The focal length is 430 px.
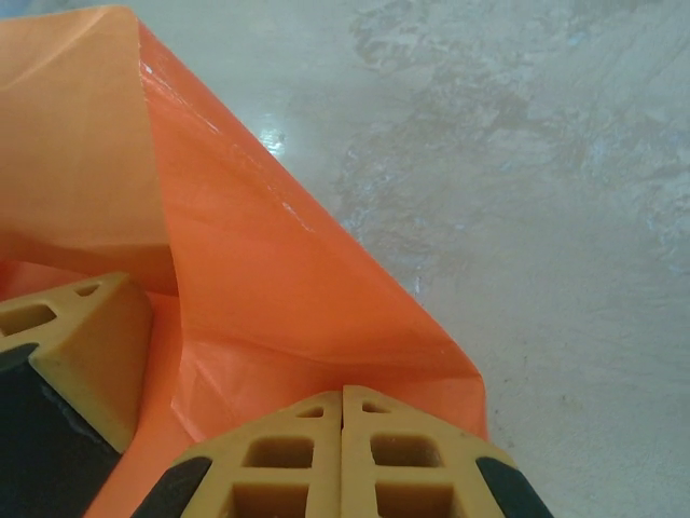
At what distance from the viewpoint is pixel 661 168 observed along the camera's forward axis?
0.818 ft

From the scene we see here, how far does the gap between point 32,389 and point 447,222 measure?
0.233 meters

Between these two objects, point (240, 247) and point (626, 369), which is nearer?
point (240, 247)

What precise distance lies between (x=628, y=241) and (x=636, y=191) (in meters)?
0.033

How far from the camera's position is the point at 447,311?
0.810 ft

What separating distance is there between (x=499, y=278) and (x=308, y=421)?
19.8 centimetres

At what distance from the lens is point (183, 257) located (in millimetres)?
89

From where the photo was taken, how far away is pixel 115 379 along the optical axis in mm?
92

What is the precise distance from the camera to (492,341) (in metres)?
0.234

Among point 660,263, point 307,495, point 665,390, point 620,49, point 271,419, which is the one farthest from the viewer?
point 620,49

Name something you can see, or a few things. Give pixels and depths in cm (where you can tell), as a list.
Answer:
- mottled beige counter (518, 161): 27.5 cm
- paper (247, 281)

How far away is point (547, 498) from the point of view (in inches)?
7.87

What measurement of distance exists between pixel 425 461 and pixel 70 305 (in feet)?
0.262

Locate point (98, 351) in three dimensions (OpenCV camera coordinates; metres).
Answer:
(-0.051, 0.020, 0.088)

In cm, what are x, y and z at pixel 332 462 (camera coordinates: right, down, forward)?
(-0.1, 3.1, 6.3)

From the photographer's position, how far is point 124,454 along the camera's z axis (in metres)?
0.101

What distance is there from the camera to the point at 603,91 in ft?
0.918

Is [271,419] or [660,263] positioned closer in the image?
[271,419]
